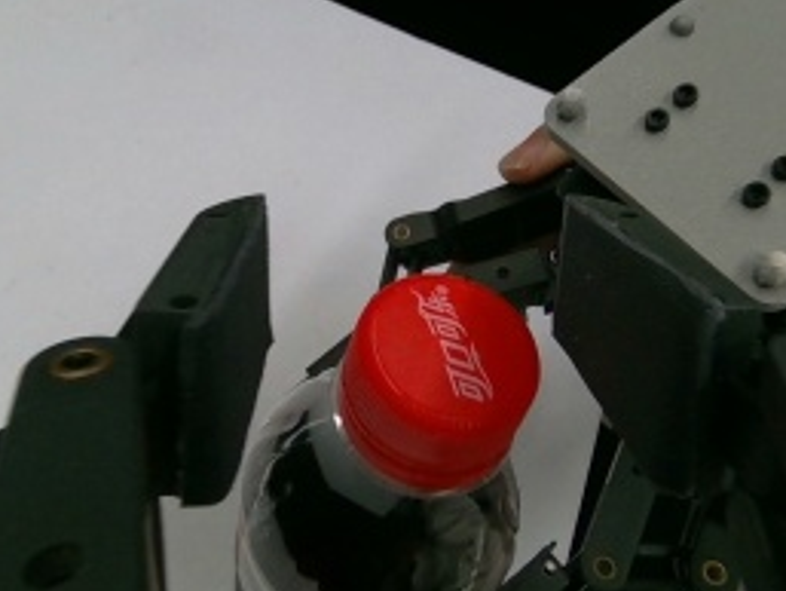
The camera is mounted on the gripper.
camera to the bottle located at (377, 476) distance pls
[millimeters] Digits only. 111
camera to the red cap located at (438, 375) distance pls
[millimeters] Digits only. 102
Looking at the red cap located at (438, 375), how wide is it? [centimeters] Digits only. 2.9
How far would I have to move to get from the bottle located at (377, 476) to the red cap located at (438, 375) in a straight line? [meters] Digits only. 0.023
